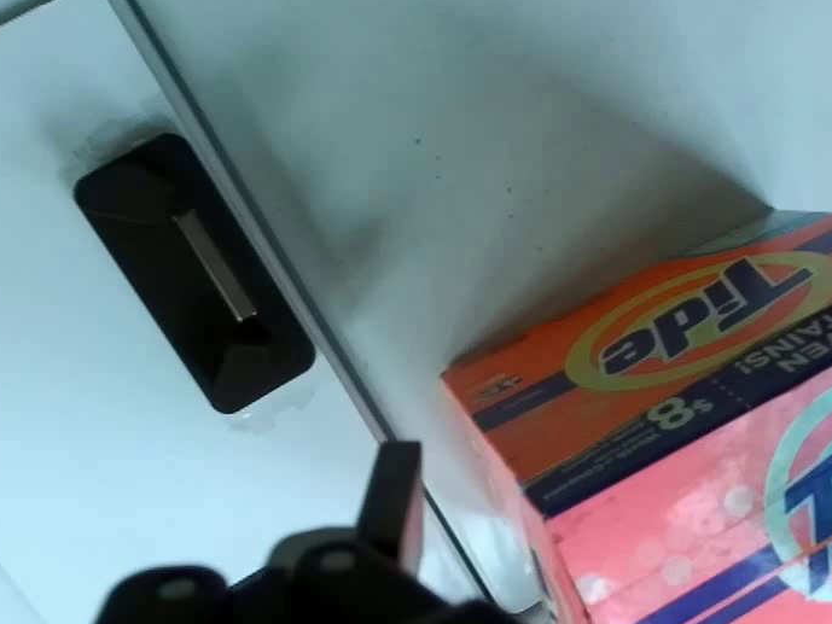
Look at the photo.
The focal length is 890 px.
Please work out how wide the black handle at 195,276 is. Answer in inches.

I'd estimate 2.4 inches.

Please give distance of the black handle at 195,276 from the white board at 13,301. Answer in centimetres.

Roughly 9.2 centimetres in a straight line.

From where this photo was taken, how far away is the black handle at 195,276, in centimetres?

The black handle at 195,276 sits about 44.7 centimetres away.

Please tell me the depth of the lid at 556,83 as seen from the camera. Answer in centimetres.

The camera is 48.6 centimetres from the lid at 556,83.

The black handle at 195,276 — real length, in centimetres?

My estimate is 13.5 centimetres.

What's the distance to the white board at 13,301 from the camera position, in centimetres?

It's roughly 44.6 centimetres from the lens.

